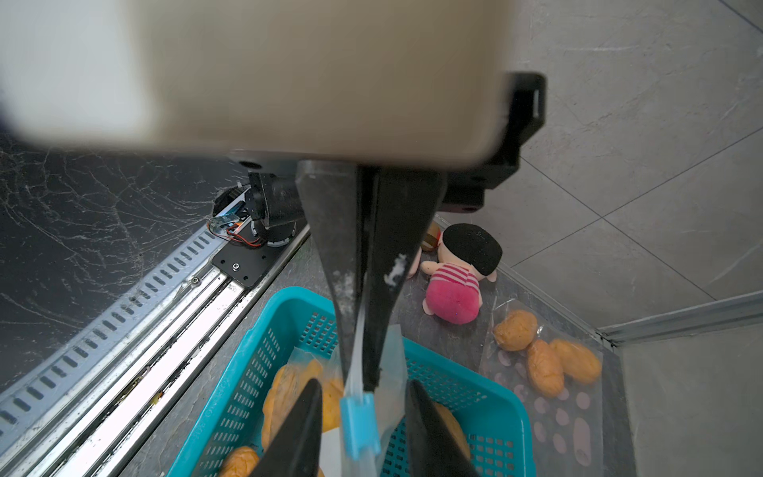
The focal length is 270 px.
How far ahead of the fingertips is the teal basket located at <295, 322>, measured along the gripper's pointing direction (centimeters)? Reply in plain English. Along where the gripper points, the separation between its tips and the teal basket located at <295, 322> is 19.5 cm.
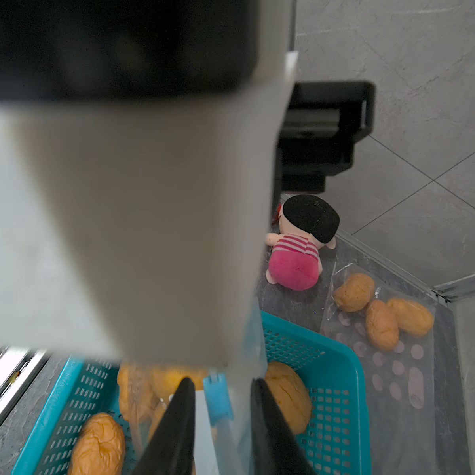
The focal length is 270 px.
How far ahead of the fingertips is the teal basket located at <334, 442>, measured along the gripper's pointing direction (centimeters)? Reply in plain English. Along where the gripper points, the separation between its tips and the teal basket located at <334, 442> is 13.6 cm.
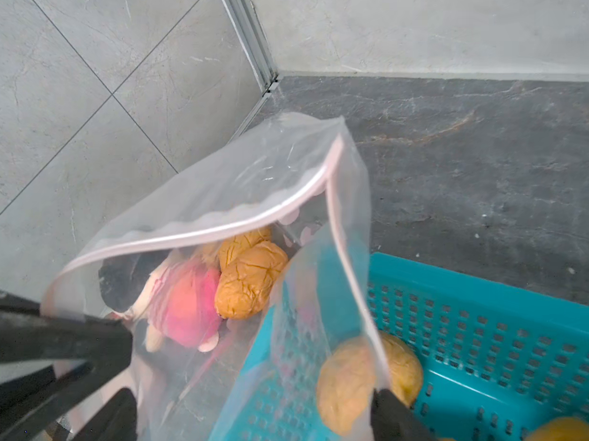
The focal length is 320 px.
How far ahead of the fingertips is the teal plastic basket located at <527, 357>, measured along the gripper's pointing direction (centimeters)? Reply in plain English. Along where the gripper points, the separation between its tips and the teal plastic basket located at <527, 357> is 8.7 cm.
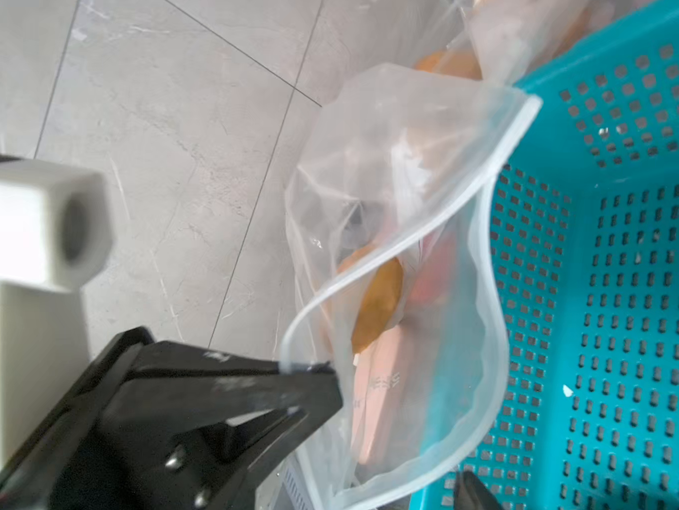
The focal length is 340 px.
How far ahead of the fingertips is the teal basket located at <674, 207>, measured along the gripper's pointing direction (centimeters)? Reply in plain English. Along where the gripper points, the separation between its tips and the teal basket located at <674, 207> is 17.5 cm.
